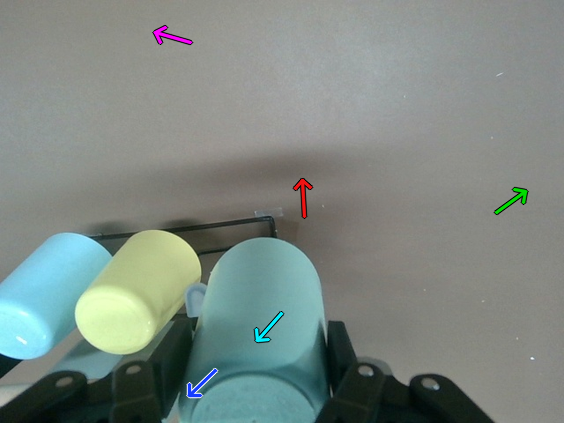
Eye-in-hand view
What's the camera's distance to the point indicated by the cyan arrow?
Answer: 5.3 in.
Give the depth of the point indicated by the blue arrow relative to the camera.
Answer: 4.9 in.
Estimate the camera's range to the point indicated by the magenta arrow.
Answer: 13.0 in.
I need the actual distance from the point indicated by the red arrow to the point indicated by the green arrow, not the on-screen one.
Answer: 9.0 in.
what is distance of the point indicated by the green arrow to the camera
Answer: 13.7 in.
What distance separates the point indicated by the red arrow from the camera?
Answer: 14.2 in.
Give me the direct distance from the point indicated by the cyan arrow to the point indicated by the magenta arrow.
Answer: 12.6 in.
